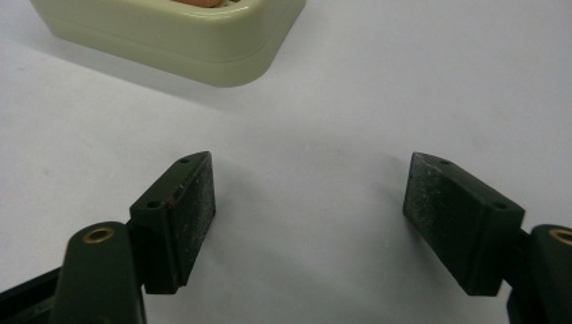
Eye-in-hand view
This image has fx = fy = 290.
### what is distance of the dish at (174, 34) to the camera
About 11.4 centimetres

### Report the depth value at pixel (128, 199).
About 10.7 centimetres

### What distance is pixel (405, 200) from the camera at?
About 10.3 centimetres

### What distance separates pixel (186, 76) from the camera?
About 13.2 centimetres

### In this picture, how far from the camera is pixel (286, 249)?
About 9.9 centimetres

